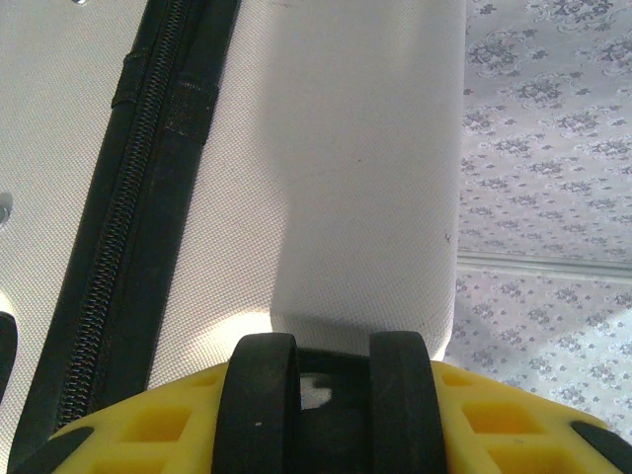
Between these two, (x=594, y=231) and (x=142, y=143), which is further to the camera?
(x=594, y=231)

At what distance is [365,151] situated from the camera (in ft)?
0.434

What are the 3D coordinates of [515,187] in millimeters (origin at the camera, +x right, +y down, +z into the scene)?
(344, -89, 679)

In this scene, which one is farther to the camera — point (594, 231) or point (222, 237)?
point (594, 231)

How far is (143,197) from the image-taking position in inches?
4.77

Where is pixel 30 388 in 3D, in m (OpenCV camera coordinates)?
(-0.083, 0.043, 0.109)

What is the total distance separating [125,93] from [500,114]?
50.0 cm

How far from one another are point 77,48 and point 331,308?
0.148 m

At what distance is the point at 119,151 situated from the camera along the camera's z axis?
12.3 centimetres

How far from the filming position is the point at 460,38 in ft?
0.488

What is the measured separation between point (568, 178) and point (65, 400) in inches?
28.38

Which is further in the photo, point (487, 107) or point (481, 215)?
point (481, 215)

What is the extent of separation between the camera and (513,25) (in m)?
0.386

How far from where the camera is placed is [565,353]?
2.948 feet

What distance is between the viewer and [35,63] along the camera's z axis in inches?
6.40

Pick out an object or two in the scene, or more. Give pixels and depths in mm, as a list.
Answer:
- wheel (259, 405): 69 mm

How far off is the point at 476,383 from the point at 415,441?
0.82 inches

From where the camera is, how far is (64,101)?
151 millimetres
